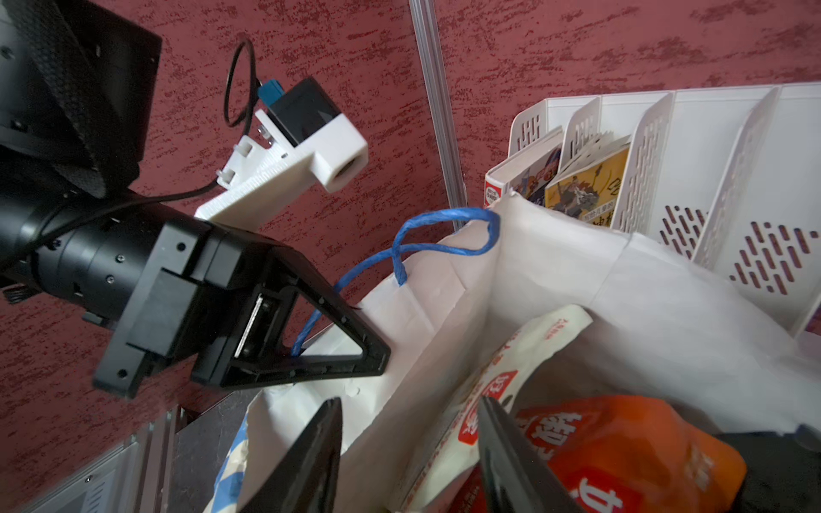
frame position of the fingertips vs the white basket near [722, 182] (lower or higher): lower
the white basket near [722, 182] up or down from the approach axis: up
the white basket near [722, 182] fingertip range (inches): 13.8
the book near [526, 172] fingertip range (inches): 12.8
